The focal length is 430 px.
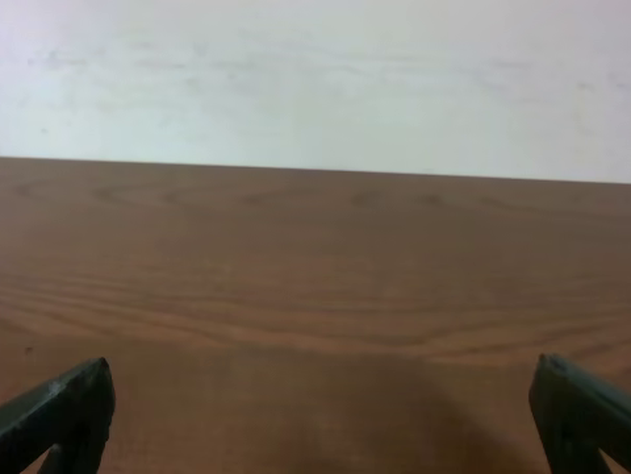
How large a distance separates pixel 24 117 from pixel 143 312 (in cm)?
45.6

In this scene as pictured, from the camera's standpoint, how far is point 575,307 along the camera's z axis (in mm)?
366

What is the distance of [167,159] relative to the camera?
61.9 centimetres

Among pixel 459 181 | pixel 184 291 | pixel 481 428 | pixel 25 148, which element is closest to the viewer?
pixel 481 428

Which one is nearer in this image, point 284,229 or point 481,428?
point 481,428

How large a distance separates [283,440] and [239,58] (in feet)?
1.470

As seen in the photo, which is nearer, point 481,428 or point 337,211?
point 481,428

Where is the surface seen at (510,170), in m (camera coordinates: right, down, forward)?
(0.254, -0.086, 0.551)

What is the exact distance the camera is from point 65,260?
16.35 inches

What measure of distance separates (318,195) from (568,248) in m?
0.284

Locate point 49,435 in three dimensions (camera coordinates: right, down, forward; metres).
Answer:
(-0.046, 0.035, 0.074)

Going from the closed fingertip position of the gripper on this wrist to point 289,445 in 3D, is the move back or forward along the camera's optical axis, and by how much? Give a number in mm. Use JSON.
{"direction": "forward", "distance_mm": 163}

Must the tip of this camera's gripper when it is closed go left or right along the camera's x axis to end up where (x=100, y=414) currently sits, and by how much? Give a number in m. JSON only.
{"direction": "left", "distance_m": 0.047}

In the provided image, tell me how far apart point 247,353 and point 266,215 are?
206 mm

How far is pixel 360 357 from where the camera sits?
31.7 centimetres

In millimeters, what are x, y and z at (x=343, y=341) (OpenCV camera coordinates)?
(22, 81, 330)

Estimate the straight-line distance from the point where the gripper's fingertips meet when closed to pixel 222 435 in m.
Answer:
0.199

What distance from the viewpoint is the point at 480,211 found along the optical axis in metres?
0.506

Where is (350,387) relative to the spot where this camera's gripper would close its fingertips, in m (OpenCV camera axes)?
(0.024, 0.070, 0.200)

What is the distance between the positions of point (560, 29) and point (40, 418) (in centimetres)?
56.7

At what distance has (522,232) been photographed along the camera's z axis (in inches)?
18.38

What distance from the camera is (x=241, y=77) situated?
1.786ft

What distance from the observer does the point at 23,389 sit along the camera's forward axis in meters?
0.289

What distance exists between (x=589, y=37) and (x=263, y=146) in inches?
15.96

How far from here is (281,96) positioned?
1.801ft

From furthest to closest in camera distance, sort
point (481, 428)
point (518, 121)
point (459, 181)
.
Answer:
point (459, 181) > point (518, 121) > point (481, 428)
